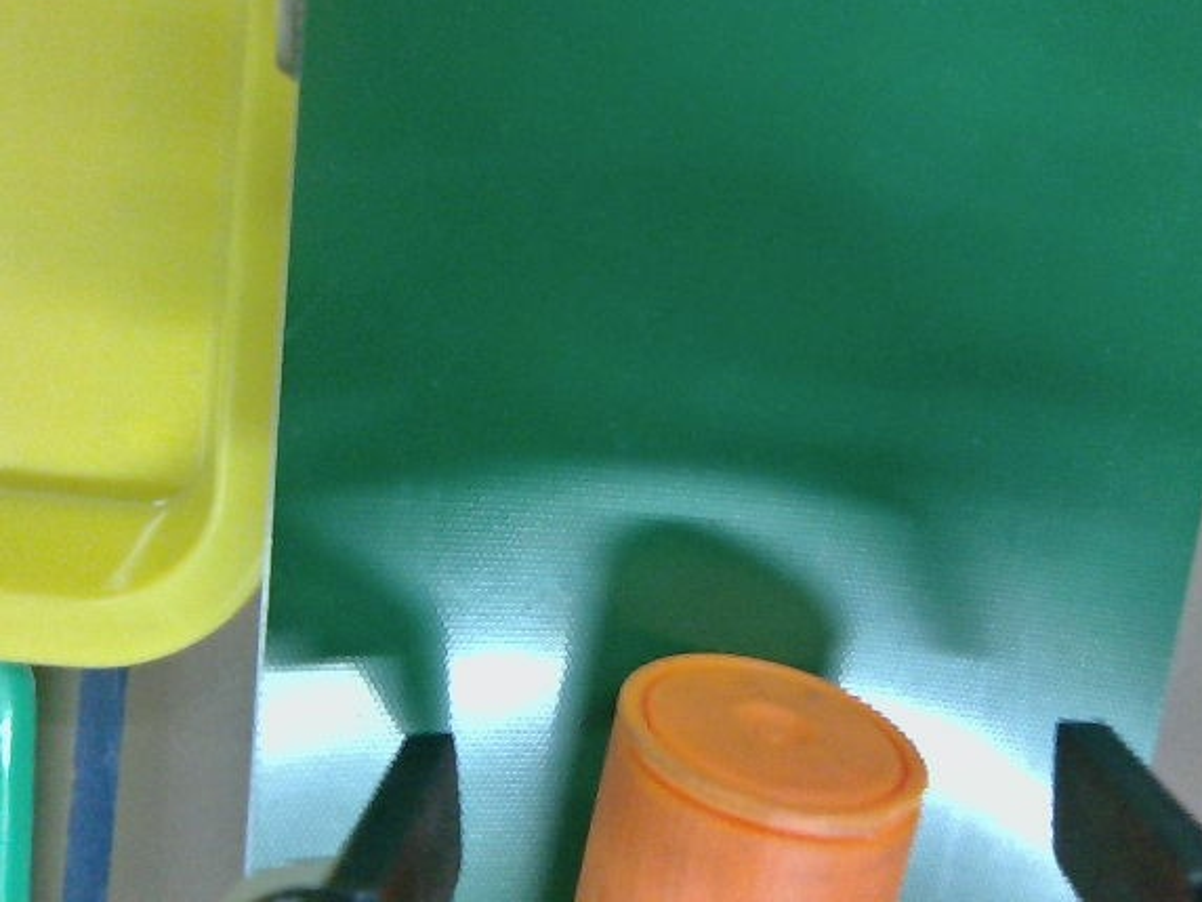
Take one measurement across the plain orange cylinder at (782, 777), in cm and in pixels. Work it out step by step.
True span ~ 4.6 cm
Endpoints: (604, 777), (925, 777)
Span in pixels = 925 - 604 = 321 px
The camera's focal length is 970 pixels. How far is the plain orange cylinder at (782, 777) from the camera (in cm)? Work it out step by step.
Depth = focal length * true span / span in pixels = 970 * 4.6 / 321 = 13.9 cm
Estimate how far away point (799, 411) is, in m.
0.153
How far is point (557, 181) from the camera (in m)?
0.143
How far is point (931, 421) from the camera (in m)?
0.156
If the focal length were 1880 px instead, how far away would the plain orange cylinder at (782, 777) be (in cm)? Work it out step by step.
Depth = focal length * true span / span in pixels = 1880 * 4.6 / 321 = 26.9 cm
